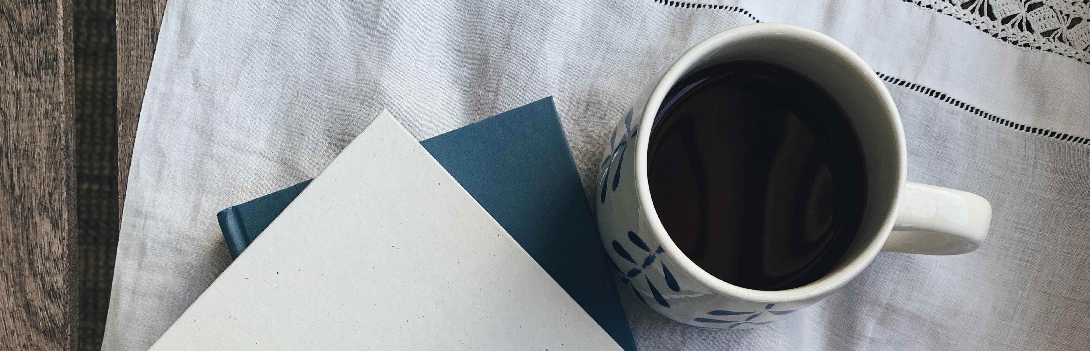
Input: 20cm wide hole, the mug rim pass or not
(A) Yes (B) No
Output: A
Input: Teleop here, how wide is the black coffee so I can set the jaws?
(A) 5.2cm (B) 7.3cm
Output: B
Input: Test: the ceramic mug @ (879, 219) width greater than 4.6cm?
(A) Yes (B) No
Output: A
